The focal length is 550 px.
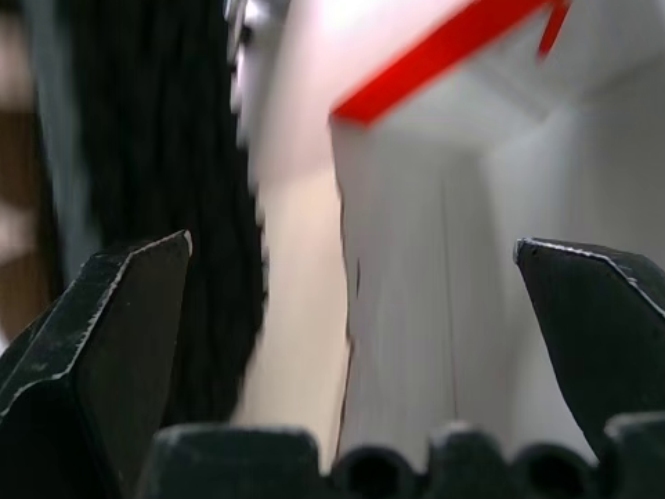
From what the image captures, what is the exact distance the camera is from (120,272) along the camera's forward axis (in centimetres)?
7.2

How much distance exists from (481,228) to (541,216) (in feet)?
0.112

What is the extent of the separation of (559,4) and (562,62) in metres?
0.032

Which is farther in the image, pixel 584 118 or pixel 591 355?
pixel 584 118

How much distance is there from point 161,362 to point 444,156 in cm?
24.6

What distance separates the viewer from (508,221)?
27.4cm

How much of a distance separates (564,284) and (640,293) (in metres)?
0.019

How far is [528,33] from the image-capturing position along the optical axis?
223 mm

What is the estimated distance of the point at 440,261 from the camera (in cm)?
29.6

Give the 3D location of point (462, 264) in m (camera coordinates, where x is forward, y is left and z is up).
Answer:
(0.290, -0.068, -0.008)

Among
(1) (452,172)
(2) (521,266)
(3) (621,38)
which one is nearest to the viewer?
(2) (521,266)

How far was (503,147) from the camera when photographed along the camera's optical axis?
0.289 metres

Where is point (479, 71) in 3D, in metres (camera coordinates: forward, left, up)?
(0.243, -0.066, 0.080)

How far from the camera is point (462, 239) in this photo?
11.61 inches

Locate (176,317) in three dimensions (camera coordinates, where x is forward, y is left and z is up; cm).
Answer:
(9.6, 2.7, -1.2)

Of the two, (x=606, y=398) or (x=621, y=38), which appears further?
(x=621, y=38)

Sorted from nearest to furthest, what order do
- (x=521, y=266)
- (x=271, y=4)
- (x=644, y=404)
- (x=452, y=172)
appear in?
(x=644, y=404), (x=521, y=266), (x=452, y=172), (x=271, y=4)

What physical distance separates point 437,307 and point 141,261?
22.2 cm

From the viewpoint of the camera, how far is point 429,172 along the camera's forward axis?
0.314 metres

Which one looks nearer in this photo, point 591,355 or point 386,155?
point 591,355

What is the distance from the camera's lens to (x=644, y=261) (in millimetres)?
78

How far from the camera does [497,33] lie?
224mm

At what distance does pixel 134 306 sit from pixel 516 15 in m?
0.201
